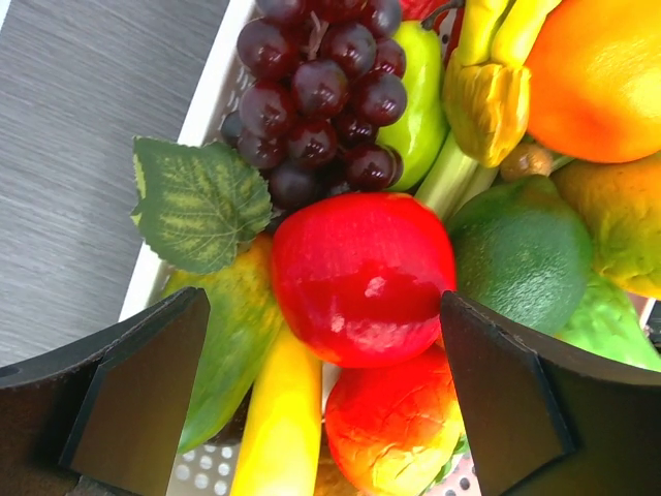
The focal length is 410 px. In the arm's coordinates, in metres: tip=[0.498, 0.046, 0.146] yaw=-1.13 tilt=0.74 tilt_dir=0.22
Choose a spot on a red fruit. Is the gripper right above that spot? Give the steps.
Red fruit: at (364, 262)
Going straight down, the gripper lands at: (322, 299)
Error right in the image: about 0.014 m
Error up in the image: about 0.014 m
Image right, in the arm's axes = (cos(yaw), sin(yaw)) = (cos(-1.13), sin(-1.13)) = (0.427, -0.904)
Image up, in the arm's axes = (-sin(yaw), cos(yaw)) = (0.904, 0.427)
Move = error right * image right + error up * image up = 0.014 * (0.427, -0.904) + 0.014 * (0.904, 0.427) = (0.019, -0.007) m
Goal = tip + move = (0.498, 0.046) + (0.019, -0.007) = (0.517, 0.039) m
Distance to move = sqrt(0.019^2 + (-0.007)^2) = 0.02025 m
Lined up (within 0.02 m)? 0.02025 >= 0.02, so no
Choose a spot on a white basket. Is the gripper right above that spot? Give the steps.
White basket: at (202, 472)
Going straight down, the gripper lands at: (322, 299)
Error right in the image: about -0.055 m
Error up in the image: about -0.118 m
Image right, in the arm's axes = (cos(yaw), sin(yaw)) = (cos(-1.13), sin(-1.13)) = (0.427, -0.904)
Image up, in the arm's axes = (-sin(yaw), cos(yaw)) = (0.904, 0.427)
Move = error right * image right + error up * image up = -0.055 * (0.427, -0.904) + (-0.118) * (0.904, 0.427) = (-0.130, -0.001) m
Goal = tip + move = (0.498, 0.046) + (-0.130, -0.001) = (0.368, 0.045) m
Distance to move = sqrt((-0.130)^2 + (-0.001)^2) = 0.130 m
Lined up (within 0.02 m)? 0.130 >= 0.02, so no
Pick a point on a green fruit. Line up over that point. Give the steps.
Green fruit: at (522, 245)
Going straight down, the gripper lands at: (322, 299)
Error right in the image: about 0.082 m
Error up in the image: about 0.018 m
Image right, in the arm's axes = (cos(yaw), sin(yaw)) = (cos(-1.13), sin(-1.13)) = (0.427, -0.904)
Image up, in the arm's axes = (-sin(yaw), cos(yaw)) = (0.904, 0.427)
Move = error right * image right + error up * image up = 0.082 * (0.427, -0.904) + 0.018 * (0.904, 0.427) = (0.051, -0.066) m
Goal = tip + move = (0.498, 0.046) + (0.051, -0.066) = (0.549, -0.020) m
Distance to move = sqrt(0.051^2 + (-0.066)^2) = 0.083 m
Lined up already (within 0.02 m)? 0.083 >= 0.02, so no
